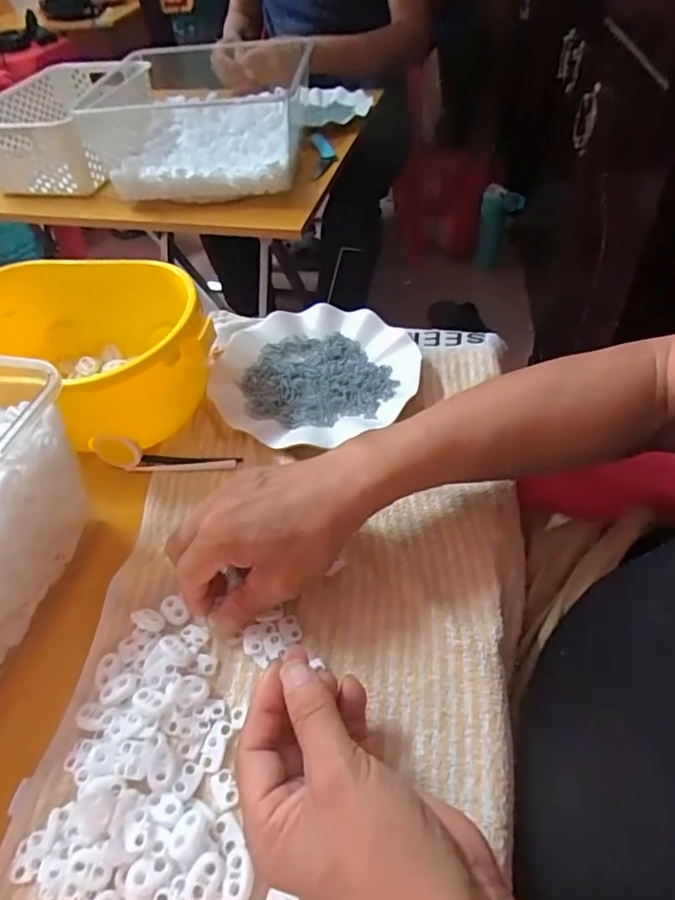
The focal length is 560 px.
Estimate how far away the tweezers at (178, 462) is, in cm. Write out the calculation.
Opposite edges: (136, 463), (242, 463)
Physical span across the view ≈ 8.8 cm
Span in pixels = 242 - 136 = 106 px
Depth = focal length * physical span / span in pixels = 560 * 8.8 / 106 = 46.5 cm
